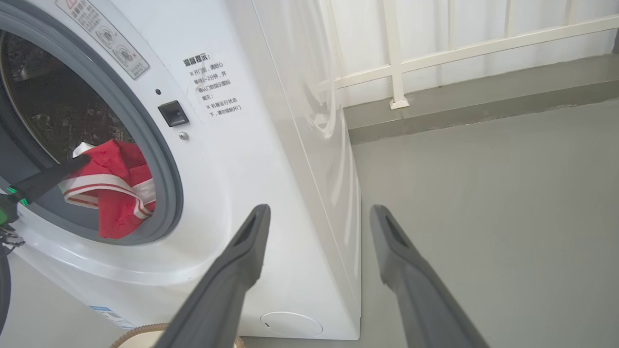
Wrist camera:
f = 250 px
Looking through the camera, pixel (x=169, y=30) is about 6.8 inches away.
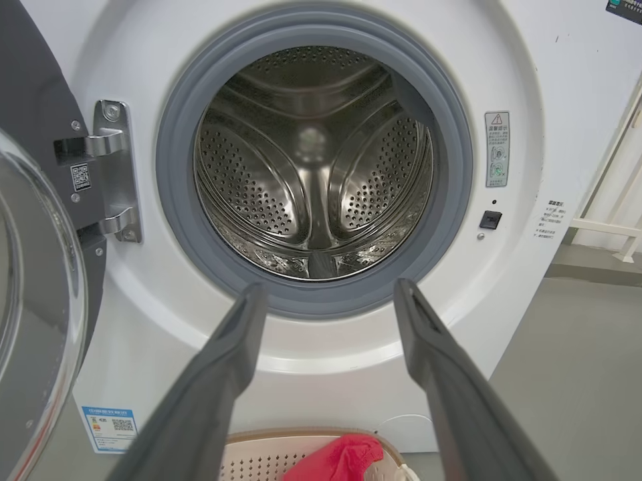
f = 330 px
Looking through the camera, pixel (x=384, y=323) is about 17.4 inches away.
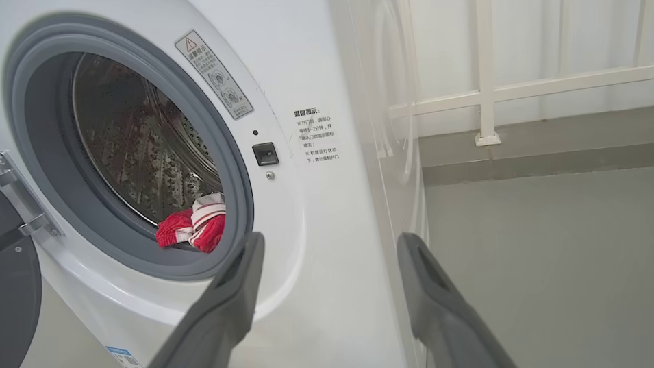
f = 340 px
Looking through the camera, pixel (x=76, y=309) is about 22.5 inches away.
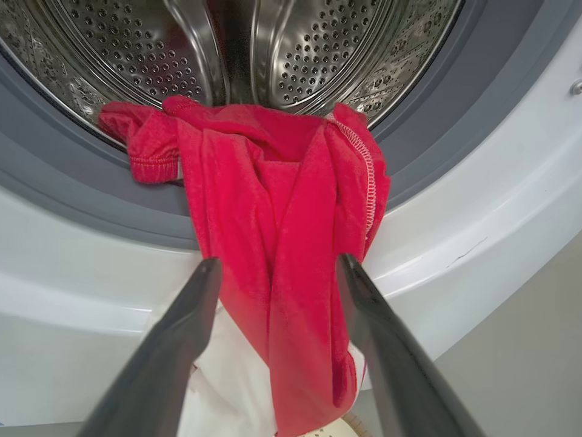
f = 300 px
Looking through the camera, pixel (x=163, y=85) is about 17.6 inches away.
